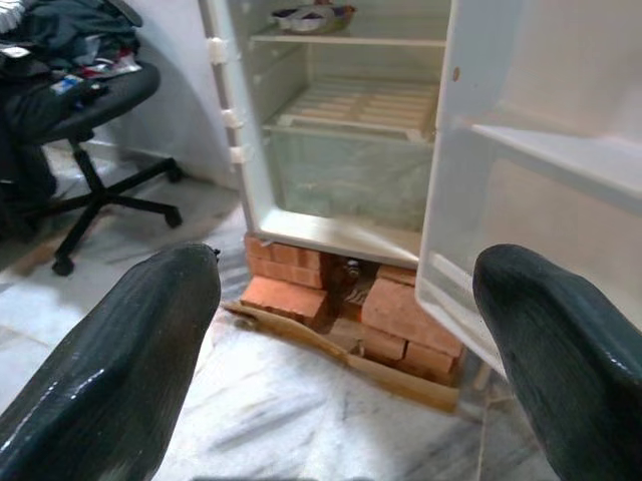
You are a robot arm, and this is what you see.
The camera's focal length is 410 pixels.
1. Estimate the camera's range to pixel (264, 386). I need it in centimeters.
88.1 centimeters
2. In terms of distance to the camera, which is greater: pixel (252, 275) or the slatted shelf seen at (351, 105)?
pixel (252, 275)
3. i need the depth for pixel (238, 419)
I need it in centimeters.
83.2 centimeters
